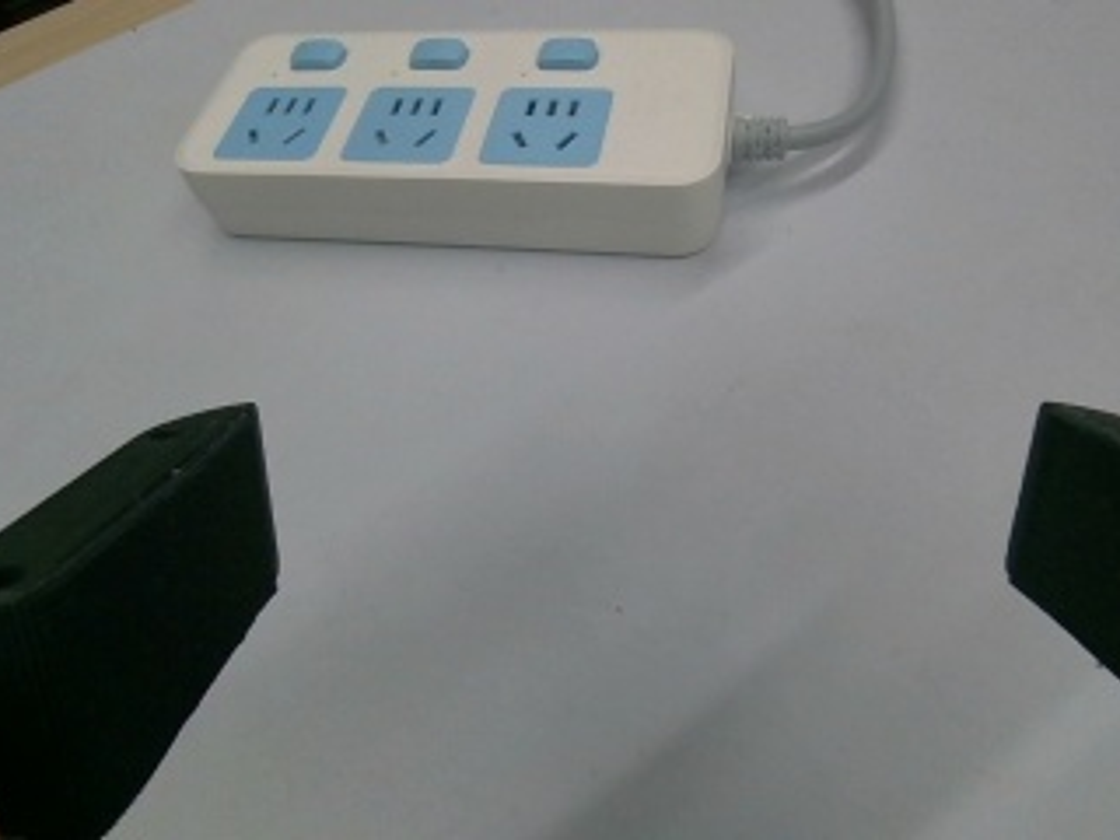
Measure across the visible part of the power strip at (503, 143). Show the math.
True size ≈ 16.6 cm
Edges: (183, 143), (729, 143)
Apparent size = 729 − 183 = 546 px
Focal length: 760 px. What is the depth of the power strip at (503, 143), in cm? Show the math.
Distance from the camera = focal length × true size ÷ apparent size = 760 × 16.6 ÷ 546 = 23.1 cm
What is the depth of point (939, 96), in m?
0.249
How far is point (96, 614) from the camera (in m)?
0.062
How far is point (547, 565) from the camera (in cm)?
18.0
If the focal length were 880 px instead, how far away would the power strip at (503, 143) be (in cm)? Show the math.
Distance from the camera = focal length × true size ÷ apparent size = 880 × 16.6 ÷ 546 = 26.8 cm
